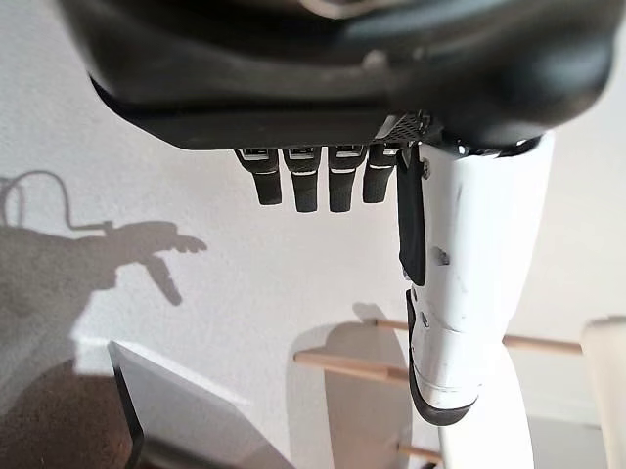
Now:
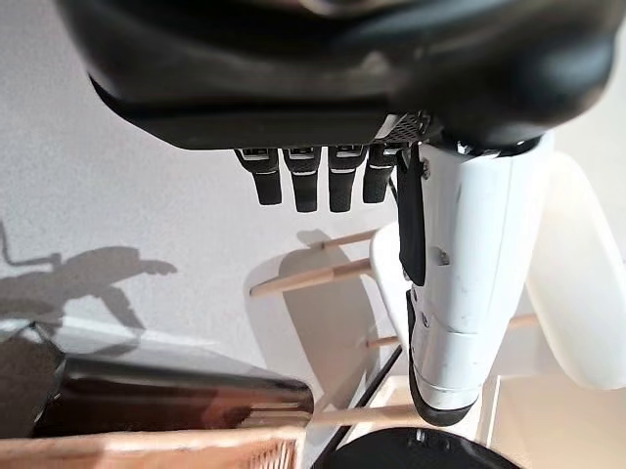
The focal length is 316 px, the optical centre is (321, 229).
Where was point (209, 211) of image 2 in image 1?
[279, 266]
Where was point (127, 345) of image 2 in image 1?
[176, 383]
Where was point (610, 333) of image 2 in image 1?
out of view
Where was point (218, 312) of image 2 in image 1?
[260, 370]
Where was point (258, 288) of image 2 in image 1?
[303, 356]
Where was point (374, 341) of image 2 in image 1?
[405, 446]
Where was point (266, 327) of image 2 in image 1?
[300, 398]
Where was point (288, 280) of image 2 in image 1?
[334, 360]
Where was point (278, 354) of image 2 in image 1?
[304, 431]
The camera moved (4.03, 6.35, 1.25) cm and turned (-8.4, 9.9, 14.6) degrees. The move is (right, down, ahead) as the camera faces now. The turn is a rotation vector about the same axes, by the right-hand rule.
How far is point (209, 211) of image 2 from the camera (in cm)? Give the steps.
In image 1: (279, 266)
Lens distortion: small
Without the rotation = (279, 266) rotated by (8.4, -9.9, -14.6) degrees = (228, 237)
Parallax in y = 237 - 211 = 26 px
Pixels from centre = 237 - 229 = 8 px
Depth = (focal length * move down - pixels from centre * move ahead) / parallax = (316 * 6.35 - 8 * 1.25) / 26 = (2006.6 - 10) / 26 = 1996.6 / 26 = 76.8 cm
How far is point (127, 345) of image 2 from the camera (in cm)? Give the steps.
In image 1: (176, 383)
Lens distortion: small
Without the rotation = (176, 383) rotated by (8.4, -9.9, -14.6) degrees = (158, 378)
Parallax in y = 378 - 345 = 33 px
Pixels from centre = 378 - 229 = 149 px
Depth = (focal length * move down - pixels from centre * move ahead) / parallax = (316 * 6.35 - 149 * 1.25) / 33 = (2006.6 - 186.25) / 33 = 1820.35 / 33 = 55.2 cm
